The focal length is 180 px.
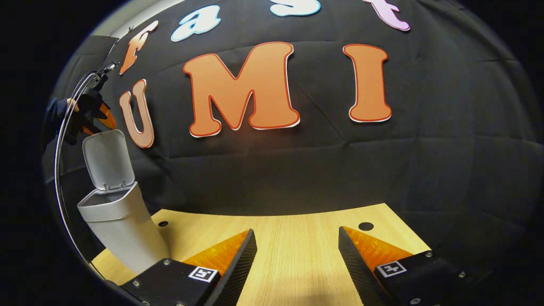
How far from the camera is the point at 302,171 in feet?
1.798

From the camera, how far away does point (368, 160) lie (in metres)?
0.512

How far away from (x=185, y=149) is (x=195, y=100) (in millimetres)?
201

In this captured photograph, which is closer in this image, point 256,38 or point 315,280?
point 315,280

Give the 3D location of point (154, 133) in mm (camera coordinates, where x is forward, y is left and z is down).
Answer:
(560, 472, -88)

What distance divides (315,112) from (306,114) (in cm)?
2.7

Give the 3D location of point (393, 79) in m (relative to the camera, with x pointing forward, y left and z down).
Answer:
(0.424, -0.408, -0.294)

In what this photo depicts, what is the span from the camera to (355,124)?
0.482 metres

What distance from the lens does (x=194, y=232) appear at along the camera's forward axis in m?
0.529

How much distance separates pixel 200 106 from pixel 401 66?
0.720 m

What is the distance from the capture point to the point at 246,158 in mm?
550

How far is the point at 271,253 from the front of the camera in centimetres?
41.3

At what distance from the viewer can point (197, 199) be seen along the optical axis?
2.085ft

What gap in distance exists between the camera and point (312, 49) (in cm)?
43.4

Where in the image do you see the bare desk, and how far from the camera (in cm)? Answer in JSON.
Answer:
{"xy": [295, 236], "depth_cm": 48.1}

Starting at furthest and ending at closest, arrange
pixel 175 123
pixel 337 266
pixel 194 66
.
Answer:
pixel 175 123, pixel 194 66, pixel 337 266

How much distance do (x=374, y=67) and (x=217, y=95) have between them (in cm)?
52.2

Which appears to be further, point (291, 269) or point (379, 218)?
point (379, 218)
